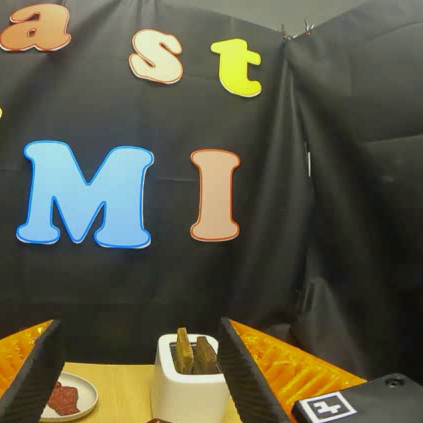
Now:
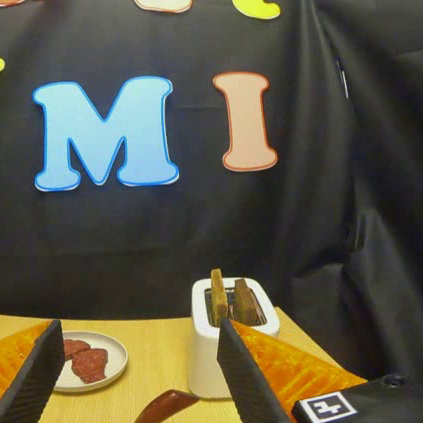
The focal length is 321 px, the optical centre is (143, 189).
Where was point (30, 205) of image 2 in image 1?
[9, 253]
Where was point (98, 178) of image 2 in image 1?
[76, 237]
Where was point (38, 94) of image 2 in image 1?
[29, 149]
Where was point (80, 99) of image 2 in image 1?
[68, 160]
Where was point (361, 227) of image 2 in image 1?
[309, 293]
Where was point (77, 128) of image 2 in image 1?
[62, 188]
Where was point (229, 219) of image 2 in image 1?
[190, 281]
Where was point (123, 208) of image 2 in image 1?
[96, 265]
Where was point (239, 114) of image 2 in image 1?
[210, 189]
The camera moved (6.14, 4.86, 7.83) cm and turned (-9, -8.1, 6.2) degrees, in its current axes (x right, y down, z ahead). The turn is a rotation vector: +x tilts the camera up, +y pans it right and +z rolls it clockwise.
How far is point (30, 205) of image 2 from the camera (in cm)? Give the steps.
Match in image 1: (9, 253)
Lens distortion: too large to triangulate
Depth by eye ≈ 78.0 cm
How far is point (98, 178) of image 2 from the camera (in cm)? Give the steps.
Match in image 1: (76, 237)
Lens distortion: too large to triangulate
Depth by eye ≈ 79.4 cm
